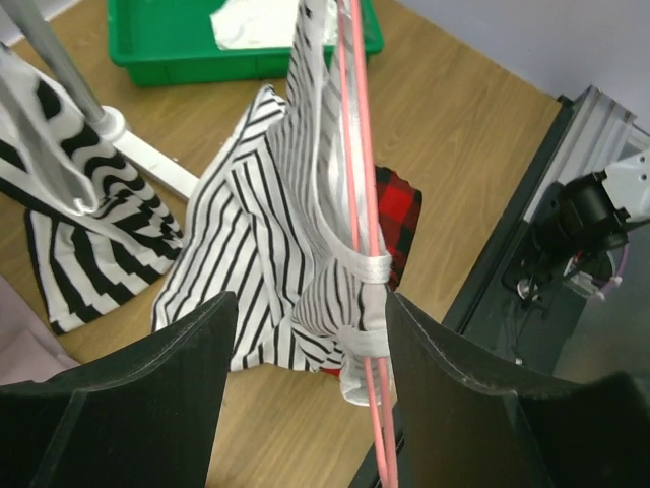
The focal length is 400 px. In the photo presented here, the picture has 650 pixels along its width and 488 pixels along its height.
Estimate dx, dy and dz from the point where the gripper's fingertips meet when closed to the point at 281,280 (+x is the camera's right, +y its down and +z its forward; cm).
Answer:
(-4.5, 1.6, 30.0)

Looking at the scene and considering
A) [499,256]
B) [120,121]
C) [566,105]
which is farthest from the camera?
[566,105]

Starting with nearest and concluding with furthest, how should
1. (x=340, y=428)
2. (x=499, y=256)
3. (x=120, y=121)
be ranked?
(x=340, y=428) < (x=120, y=121) < (x=499, y=256)

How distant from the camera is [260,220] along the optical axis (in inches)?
18.15

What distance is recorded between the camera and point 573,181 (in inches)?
18.08

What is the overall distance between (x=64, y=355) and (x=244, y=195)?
25.7 cm

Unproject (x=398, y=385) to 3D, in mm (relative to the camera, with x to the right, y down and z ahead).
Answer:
(22, 42, 121)

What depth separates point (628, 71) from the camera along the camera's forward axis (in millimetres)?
621

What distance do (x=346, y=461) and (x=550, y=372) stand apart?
280 millimetres

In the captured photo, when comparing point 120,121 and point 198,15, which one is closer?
point 120,121

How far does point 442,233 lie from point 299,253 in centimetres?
21.3

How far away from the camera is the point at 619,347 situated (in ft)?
1.718

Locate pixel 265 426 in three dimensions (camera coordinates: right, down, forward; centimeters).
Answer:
(-6.8, 19.4, 43.3)

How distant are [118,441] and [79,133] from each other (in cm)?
26.1

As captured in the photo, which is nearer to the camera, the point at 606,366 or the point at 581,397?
the point at 581,397

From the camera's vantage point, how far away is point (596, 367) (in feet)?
1.673

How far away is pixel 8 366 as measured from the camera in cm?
39.0

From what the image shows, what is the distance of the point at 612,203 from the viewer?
42.3 centimetres

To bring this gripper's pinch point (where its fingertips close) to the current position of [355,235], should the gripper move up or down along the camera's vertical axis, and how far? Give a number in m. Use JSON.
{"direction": "up", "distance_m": 0.024}

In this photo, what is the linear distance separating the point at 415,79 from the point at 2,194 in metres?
0.598

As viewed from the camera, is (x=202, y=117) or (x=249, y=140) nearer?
(x=249, y=140)

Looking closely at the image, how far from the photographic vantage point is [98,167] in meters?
0.305

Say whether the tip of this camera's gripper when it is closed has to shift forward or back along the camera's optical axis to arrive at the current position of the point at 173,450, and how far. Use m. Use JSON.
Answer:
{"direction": "back", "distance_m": 0.062}

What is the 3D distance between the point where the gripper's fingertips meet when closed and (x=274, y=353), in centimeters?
31.2

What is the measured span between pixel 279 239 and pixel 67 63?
0.928 feet

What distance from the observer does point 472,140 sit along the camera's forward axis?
0.612 meters

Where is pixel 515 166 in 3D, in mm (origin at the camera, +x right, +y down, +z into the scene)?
(288, -127, 608)
